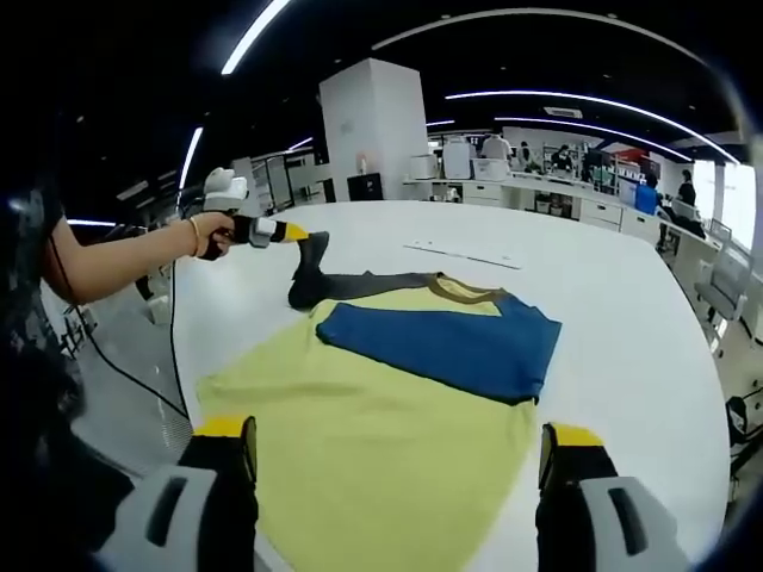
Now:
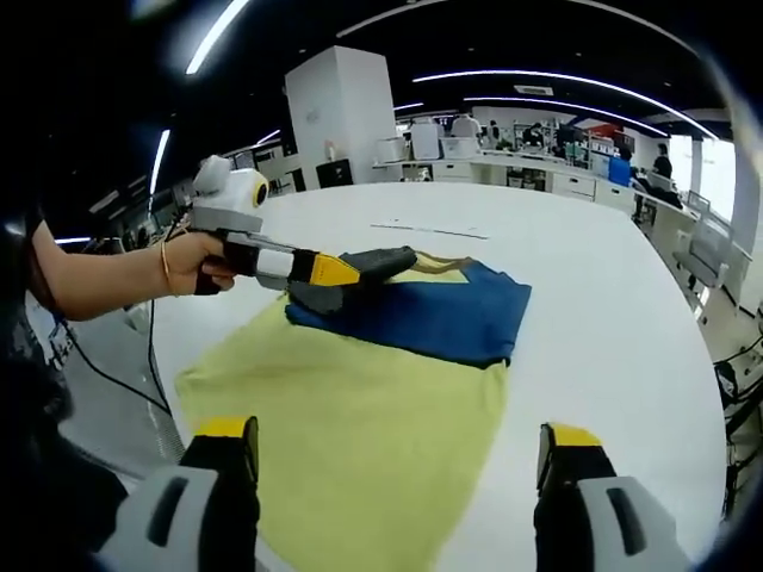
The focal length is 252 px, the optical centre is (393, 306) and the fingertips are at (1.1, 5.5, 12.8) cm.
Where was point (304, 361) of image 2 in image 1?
[332, 381]
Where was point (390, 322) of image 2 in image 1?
[420, 350]
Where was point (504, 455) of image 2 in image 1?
[525, 492]
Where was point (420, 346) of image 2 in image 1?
[450, 378]
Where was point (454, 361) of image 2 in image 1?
[484, 396]
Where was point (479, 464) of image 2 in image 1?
[501, 499]
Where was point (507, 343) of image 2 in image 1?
[536, 382]
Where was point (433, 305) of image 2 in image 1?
[465, 337]
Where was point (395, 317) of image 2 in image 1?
[426, 346]
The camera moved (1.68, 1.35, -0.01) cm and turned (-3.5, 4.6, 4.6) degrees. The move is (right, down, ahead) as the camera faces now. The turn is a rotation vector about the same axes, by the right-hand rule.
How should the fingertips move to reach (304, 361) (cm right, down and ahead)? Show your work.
Same point in image 1: (332, 381)
Lens distortion: too large to triangulate
Estimated depth ≈ 26.3 cm
Right of the camera ≈ -9.9 cm
Down from the camera ≈ 6.1 cm
Offset = (right, down, depth) - fingertips = (-9.9, 6.1, 26.3) - (1.1, 5.5, 12.8) = (-11.0, 0.6, 13.5) cm
Between the fingers? no
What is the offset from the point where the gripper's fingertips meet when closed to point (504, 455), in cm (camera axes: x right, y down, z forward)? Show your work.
Same point in image 1: (525, 492)
Lens distortion: too large to triangulate
Estimated depth ≈ 15.4 cm
Right of the camera ≈ 8.4 cm
Down from the camera ≈ 11.4 cm
Offset = (right, down, depth) - fingertips = (8.4, 11.4, 15.4) - (1.1, 5.5, 12.8) = (7.3, 5.9, 2.6) cm
Between the fingers? no
